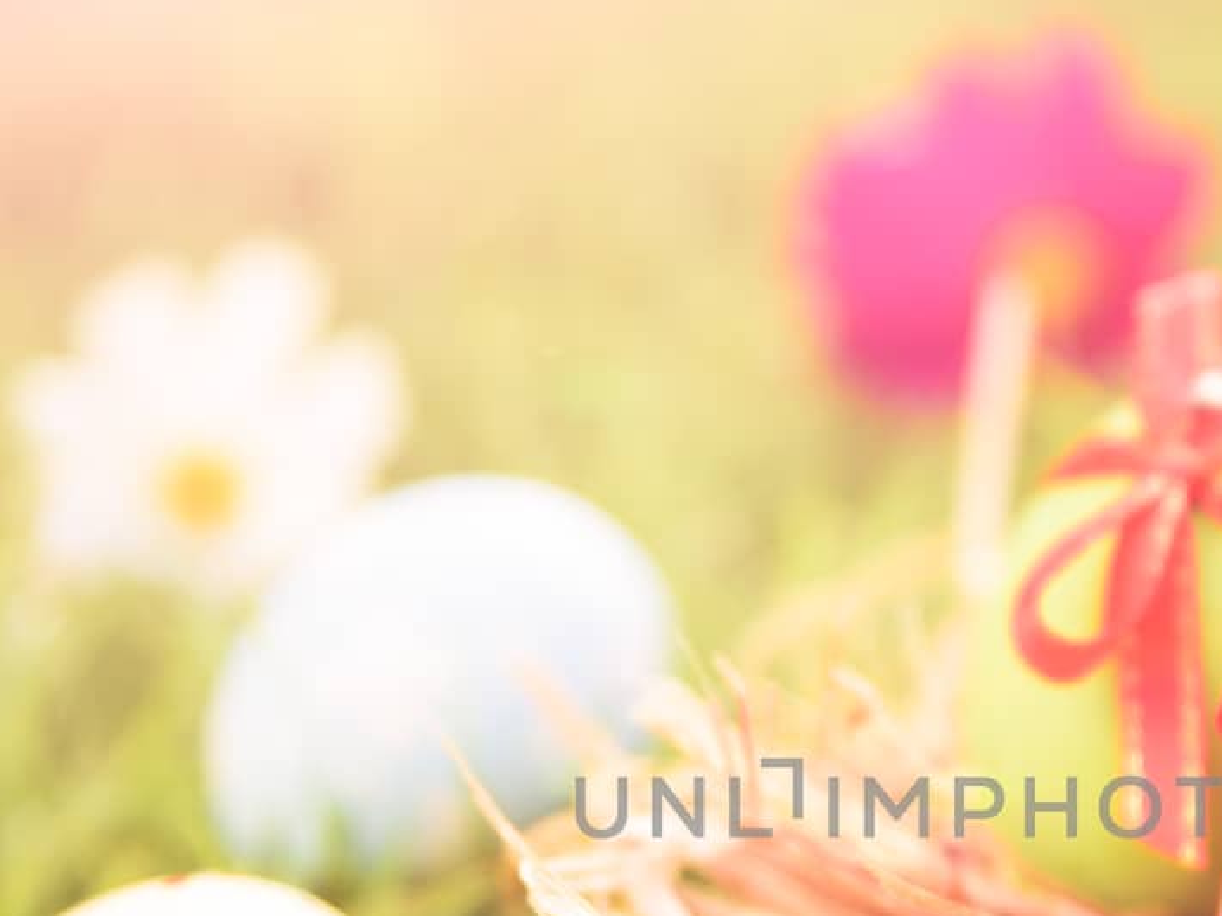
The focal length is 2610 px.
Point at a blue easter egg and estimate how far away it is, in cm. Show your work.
Location: (427, 674)
Edge pixels: (213, 813), (638, 543)
Size in the image = sqrt((638 - 213)^2 + (813 - 543)^2) = 504 px
True size: about 5.6 cm
Depth = focal length * true size / size in the image = 2610 * 5.6 / 504 = 29.0 cm
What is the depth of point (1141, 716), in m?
0.246
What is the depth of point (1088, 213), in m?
0.373
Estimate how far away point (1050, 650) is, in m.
0.250
